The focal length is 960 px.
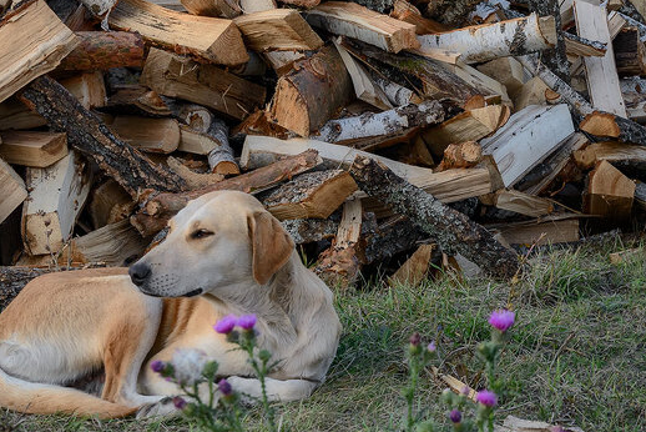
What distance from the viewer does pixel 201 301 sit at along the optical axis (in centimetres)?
399

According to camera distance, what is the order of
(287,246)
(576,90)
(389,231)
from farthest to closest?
(576,90)
(389,231)
(287,246)

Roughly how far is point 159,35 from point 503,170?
2.28m

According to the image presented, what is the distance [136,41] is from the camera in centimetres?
578

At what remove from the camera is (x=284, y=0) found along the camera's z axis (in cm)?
622

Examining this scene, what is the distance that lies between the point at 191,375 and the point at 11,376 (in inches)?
27.9

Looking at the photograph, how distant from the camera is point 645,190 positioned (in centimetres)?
621

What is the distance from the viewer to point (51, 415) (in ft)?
12.6

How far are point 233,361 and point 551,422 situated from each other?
49.9 inches

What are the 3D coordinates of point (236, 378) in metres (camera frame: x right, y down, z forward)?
(-0.34, 0.65, 3.96)

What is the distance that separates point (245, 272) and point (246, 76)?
282 centimetres

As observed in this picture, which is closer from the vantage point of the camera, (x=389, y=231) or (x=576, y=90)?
(x=389, y=231)

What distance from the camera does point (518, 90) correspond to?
6.66 meters

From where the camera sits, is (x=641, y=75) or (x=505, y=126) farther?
(x=641, y=75)

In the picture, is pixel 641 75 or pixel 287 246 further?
pixel 641 75

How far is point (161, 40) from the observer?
19.4 feet

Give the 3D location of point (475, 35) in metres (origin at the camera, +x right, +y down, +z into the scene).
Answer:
(1.02, -1.21, 6.32)

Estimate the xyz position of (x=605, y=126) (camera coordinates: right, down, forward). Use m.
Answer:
(1.86, -0.59, 6.18)

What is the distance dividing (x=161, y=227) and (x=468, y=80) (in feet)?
7.34

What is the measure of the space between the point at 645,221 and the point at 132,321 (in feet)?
12.2

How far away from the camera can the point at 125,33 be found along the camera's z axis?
229 inches

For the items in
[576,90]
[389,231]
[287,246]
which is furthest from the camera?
[576,90]

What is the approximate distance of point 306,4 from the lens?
6174mm
